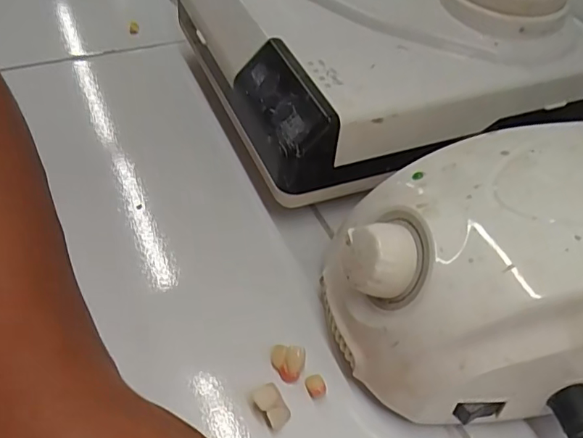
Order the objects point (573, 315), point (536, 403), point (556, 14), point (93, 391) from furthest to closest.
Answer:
point (556, 14) → point (536, 403) → point (573, 315) → point (93, 391)

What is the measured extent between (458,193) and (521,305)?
47mm

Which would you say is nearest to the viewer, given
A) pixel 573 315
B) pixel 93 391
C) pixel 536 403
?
pixel 93 391

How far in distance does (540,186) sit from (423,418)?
100mm

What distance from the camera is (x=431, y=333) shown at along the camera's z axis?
0.615 ft

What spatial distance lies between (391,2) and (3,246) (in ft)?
1.102

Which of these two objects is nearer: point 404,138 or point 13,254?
point 13,254

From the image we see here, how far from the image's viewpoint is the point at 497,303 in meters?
0.180

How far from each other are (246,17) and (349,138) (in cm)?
10.4

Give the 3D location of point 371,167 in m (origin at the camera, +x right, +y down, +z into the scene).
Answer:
(0.041, -0.026, 0.272)

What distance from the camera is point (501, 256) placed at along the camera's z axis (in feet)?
0.603

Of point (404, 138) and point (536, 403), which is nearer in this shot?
point (536, 403)

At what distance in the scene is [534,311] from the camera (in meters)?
0.178

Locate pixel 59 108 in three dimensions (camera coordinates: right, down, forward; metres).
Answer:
(-0.368, -0.175, 0.844)

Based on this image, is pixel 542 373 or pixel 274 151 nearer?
pixel 542 373

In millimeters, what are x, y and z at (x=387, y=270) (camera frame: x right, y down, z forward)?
(35, 19, 190)

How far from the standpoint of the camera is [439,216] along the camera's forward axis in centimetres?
19.4

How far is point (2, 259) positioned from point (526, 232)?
0.608 ft

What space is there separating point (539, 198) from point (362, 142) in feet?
0.297

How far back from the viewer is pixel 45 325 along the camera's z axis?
171 millimetres

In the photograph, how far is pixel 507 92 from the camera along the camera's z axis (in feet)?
0.904

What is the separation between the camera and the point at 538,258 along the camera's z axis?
0.180 meters

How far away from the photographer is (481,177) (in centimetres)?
20.4
